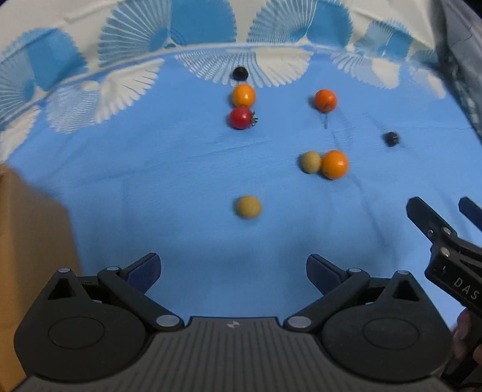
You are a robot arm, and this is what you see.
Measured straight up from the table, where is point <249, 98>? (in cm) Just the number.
1.9
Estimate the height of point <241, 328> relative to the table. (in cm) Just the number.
17.7
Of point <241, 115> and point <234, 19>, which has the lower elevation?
point <241, 115>
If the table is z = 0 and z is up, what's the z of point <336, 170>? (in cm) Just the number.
1.5
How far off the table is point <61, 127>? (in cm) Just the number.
0.0
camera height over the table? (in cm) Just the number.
24.3
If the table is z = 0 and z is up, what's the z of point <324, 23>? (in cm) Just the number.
6.2
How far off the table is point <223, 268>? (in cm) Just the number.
0.0
